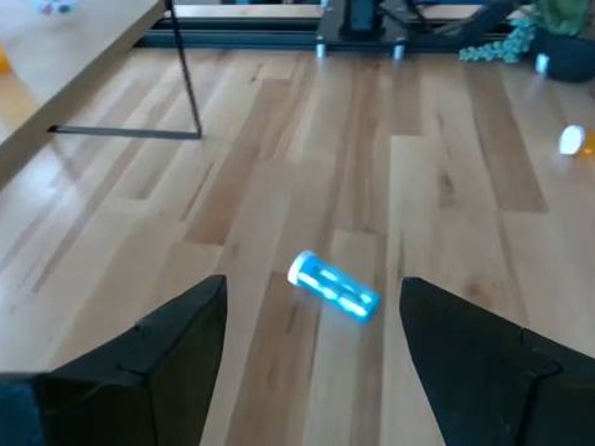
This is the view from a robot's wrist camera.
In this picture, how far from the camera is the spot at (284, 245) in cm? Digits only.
33.3
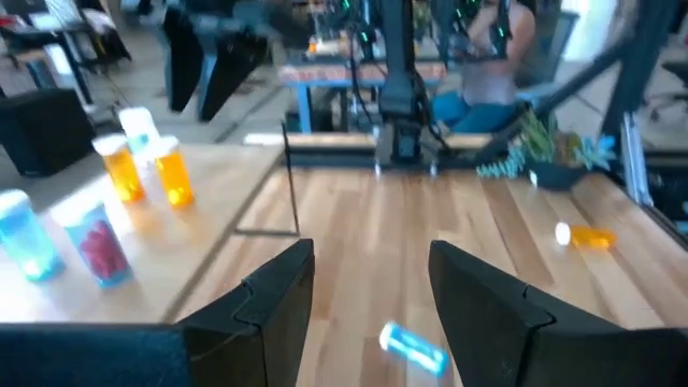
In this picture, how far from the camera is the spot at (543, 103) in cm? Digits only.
59.3
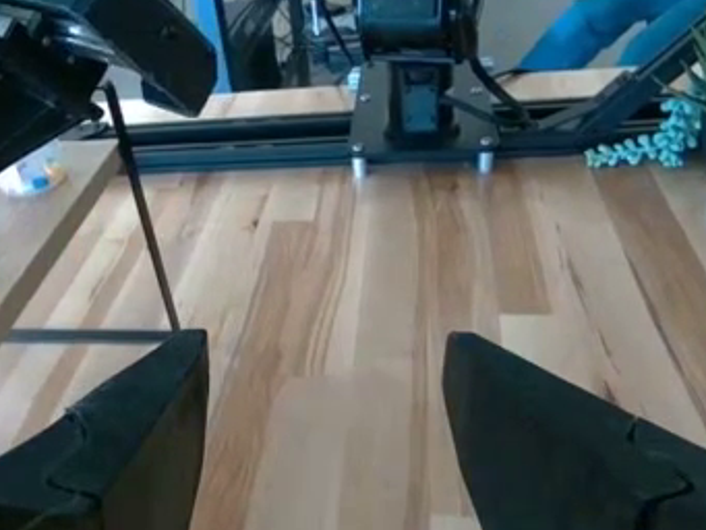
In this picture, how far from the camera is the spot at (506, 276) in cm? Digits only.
47.0
